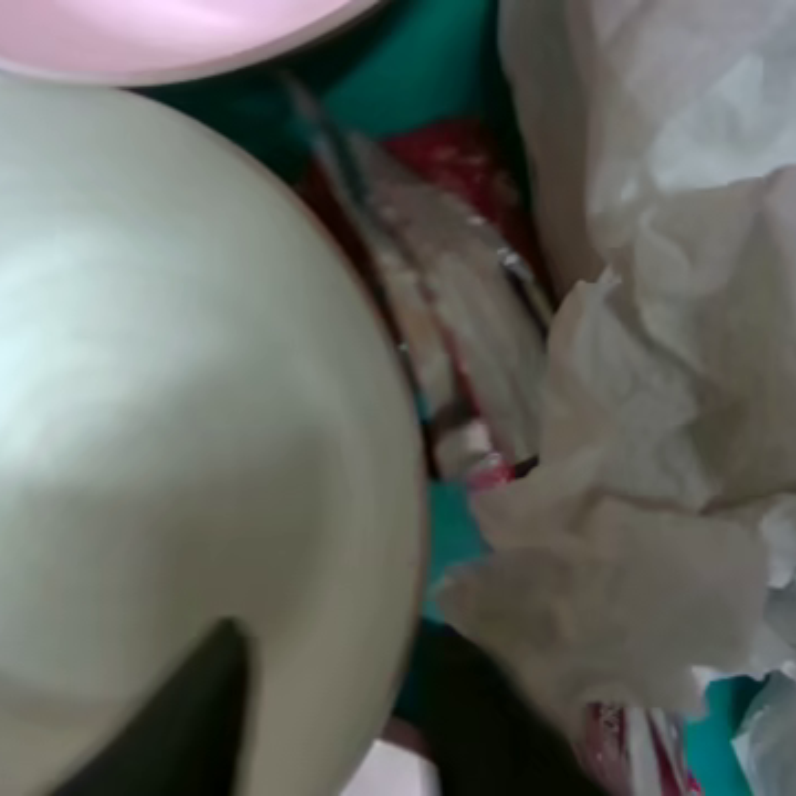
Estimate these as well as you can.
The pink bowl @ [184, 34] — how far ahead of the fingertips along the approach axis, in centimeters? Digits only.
6.9

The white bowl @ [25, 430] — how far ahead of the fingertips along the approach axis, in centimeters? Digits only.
4.2

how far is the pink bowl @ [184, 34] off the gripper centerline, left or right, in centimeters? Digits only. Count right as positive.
-2.6

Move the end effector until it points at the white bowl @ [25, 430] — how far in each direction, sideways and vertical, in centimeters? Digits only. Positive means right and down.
(-5.5, -1.1)

